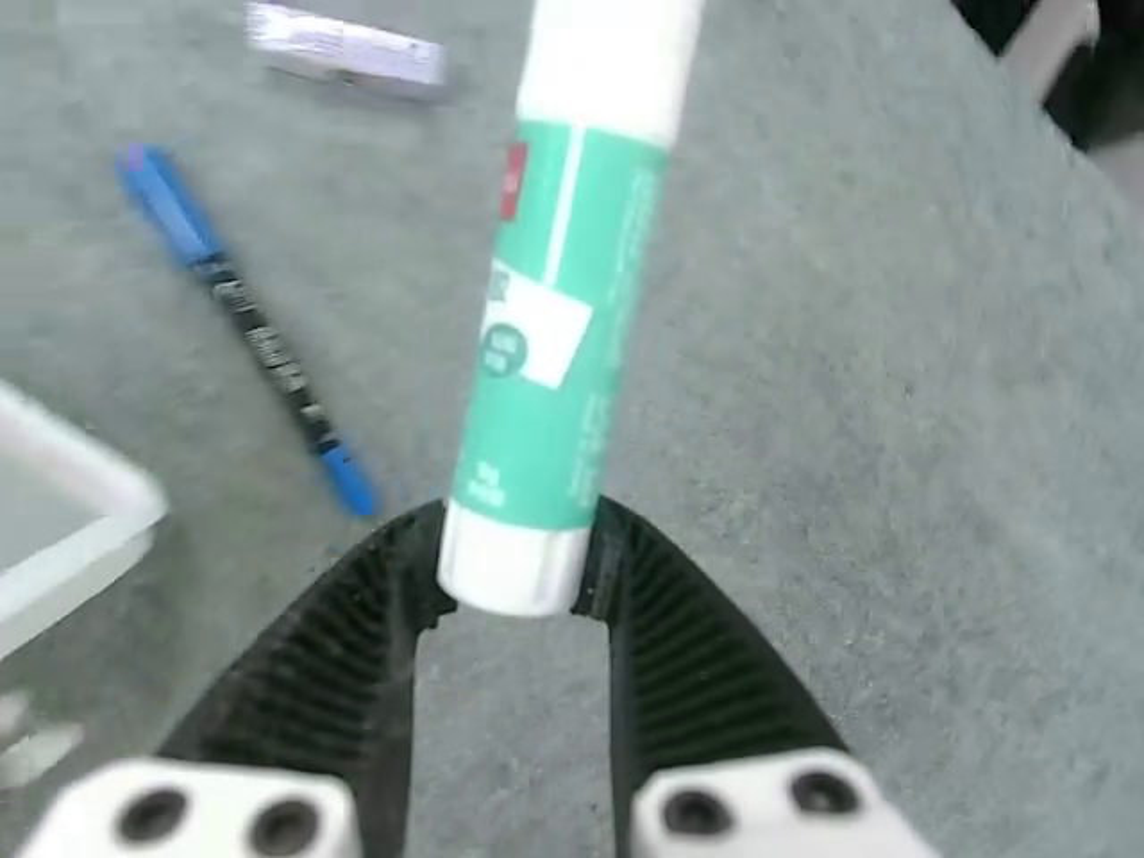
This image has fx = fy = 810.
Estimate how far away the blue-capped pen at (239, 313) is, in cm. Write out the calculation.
Real span ≈ 14.7 cm
Opposite edges: (129, 148), (372, 512)
Span in the image = √((372 − 129)² + (512 − 148)²) = 438 px
Distance = focal length × real span / span in the image = 810 × 14.7 / 438 = 27.2 cm
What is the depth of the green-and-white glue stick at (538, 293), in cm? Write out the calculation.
Real span ≈ 2.0 cm
Opposite edges: (489, 283), (631, 313)
Span in the image = √((631 − 489)² + (313 − 283)²) = 145 px
Distance = focal length × real span / span in the image = 810 × 2.0 / 145 = 11.2 cm
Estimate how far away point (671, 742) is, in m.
0.089
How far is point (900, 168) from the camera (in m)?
0.345
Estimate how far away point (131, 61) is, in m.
0.273
